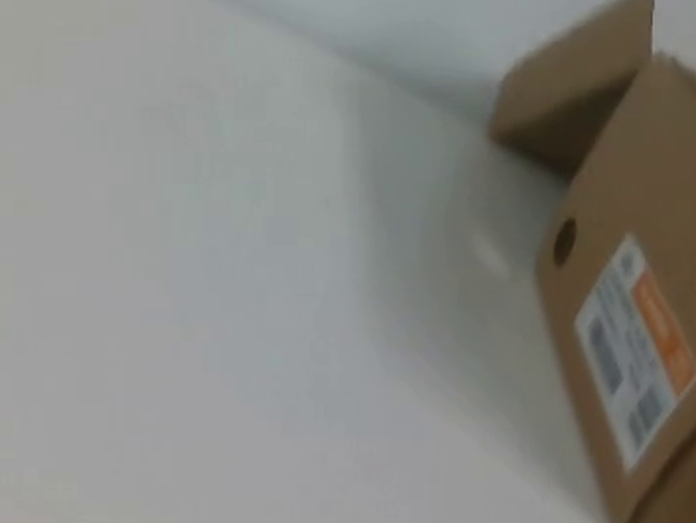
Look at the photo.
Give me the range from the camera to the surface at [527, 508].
42.9 cm
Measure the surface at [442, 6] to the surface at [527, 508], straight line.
42.1 cm
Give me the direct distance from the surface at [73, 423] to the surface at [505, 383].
20.3 cm
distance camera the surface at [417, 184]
64.5 cm
